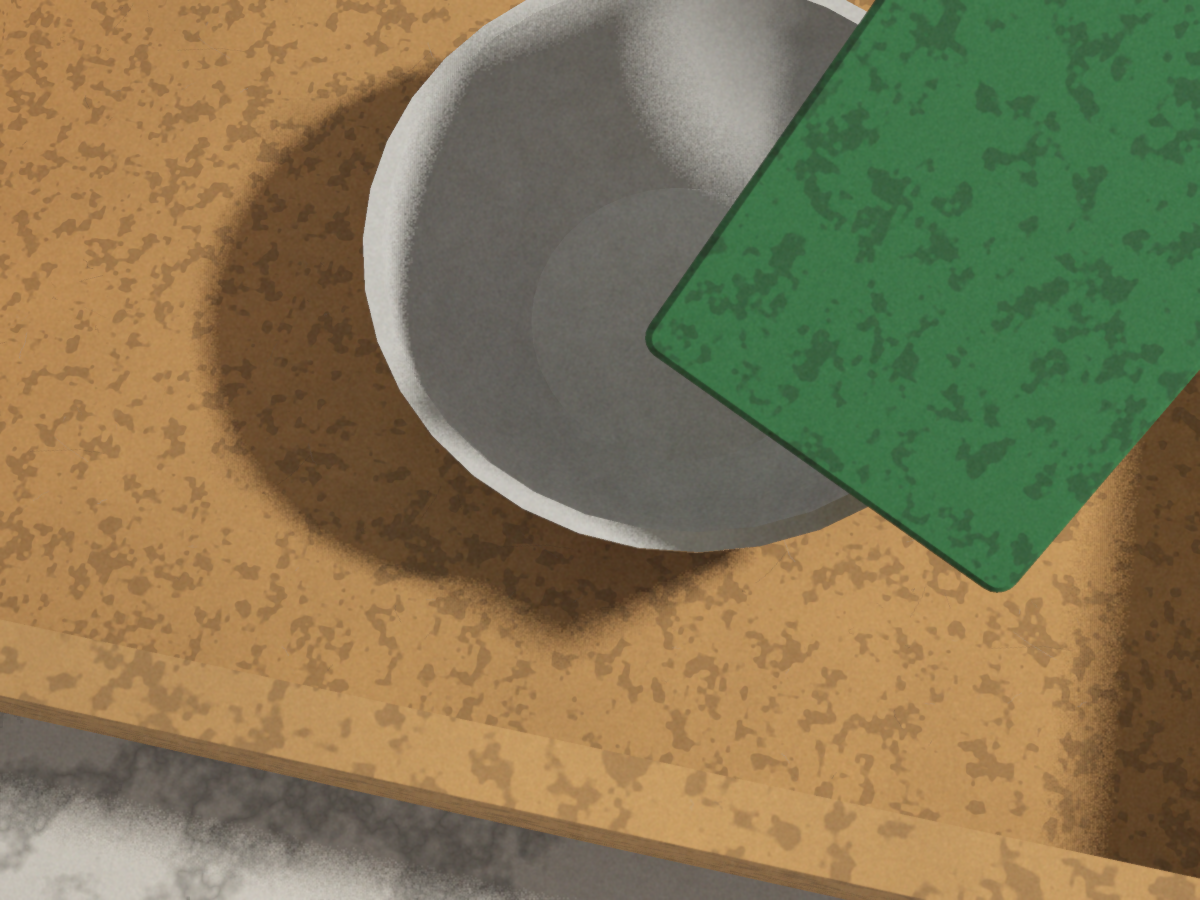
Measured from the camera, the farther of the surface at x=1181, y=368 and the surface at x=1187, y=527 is the surface at x=1187, y=527.
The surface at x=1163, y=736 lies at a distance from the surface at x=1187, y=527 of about 3.7 centimetres.
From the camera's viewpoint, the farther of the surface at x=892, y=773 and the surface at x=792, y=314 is the surface at x=892, y=773.
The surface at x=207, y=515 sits 23.1 centimetres from the camera.
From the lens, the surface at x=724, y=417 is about 23.2 centimetres away.
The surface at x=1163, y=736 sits 21.7 centimetres from the camera.
